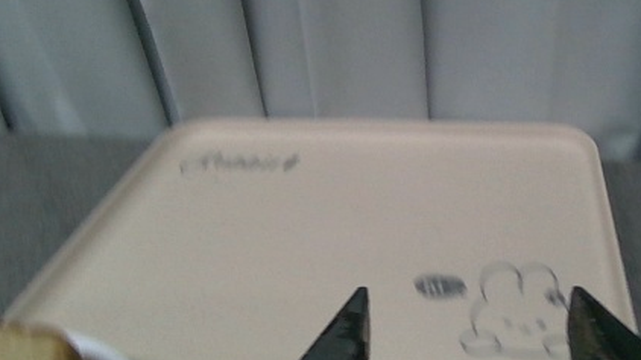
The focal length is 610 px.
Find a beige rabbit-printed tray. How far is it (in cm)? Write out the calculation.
Position in the image: (243, 228)
Edges: (75, 234), (621, 268)
Span in pixels = sqrt((621 - 75)^2 + (268 - 234)^2) = 547 px
Actual span ≈ 37.7 cm
Depth = focal length * actual span / span in pixels = 610 * 37.7 / 547 = 42.0 cm
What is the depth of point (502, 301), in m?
0.372
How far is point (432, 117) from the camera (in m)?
0.529
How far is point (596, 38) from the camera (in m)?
0.452
